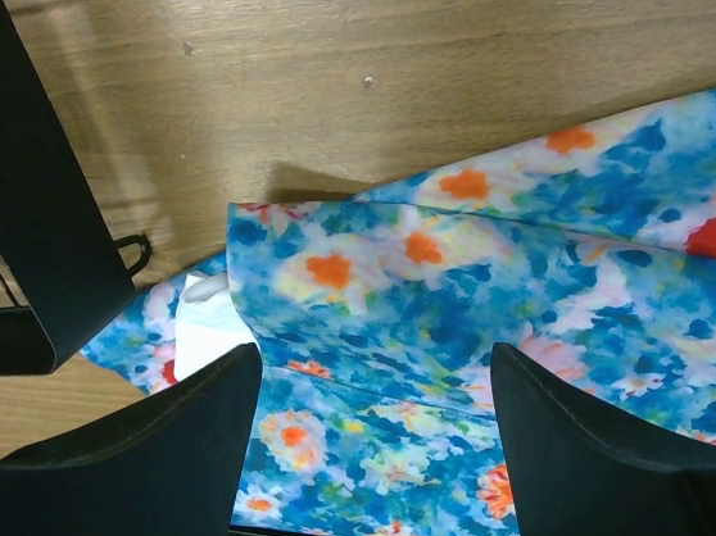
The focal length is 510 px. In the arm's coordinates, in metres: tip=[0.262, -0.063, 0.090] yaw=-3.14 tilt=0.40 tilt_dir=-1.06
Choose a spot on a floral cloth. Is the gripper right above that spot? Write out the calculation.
Floral cloth: pixel (493, 300)
Where the gripper would land: (408, 263)
Gap right in the image ≈ 0.034 m
Gap up in the image ≈ -0.016 m
Image right, in the arm's axes = (cos(yaw), sin(yaw)) = (cos(-3.14), sin(-3.14)) = (-1.000, -0.002)
Image up, in the arm's axes = (-sin(yaw), cos(yaw)) = (0.002, -1.000)
Move = gap right · image right + gap up · image up = 0.034 · (-1.000, -0.002) + (-0.016) · (0.002, -1.000) = (-0.034, 0.016) m
Target = tip + move = (0.262, -0.063) + (-0.034, 0.016) = (0.228, -0.047) m
Distance to move = √((-0.034)² + 0.016²) = 0.038 m
Lined up (within 0.02 m)? 0.038 ≥ 0.02, so no
